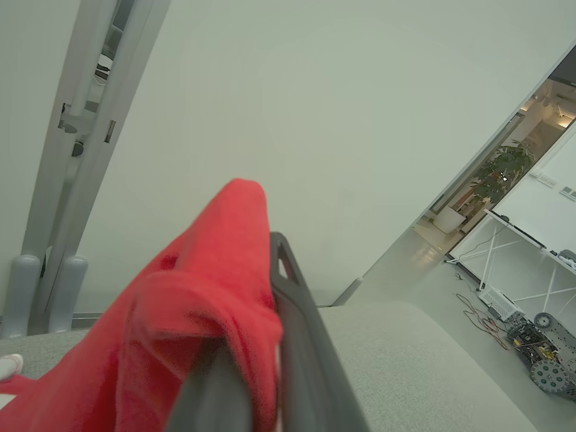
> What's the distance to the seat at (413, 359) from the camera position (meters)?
That's 0.596 meters.
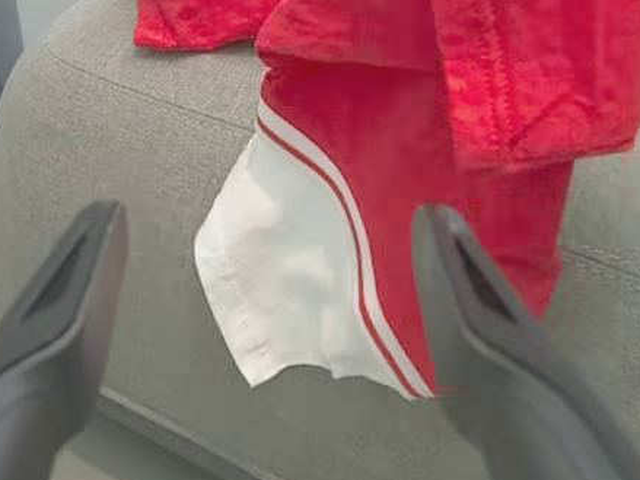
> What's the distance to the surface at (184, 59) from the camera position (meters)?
That's 0.381 meters.
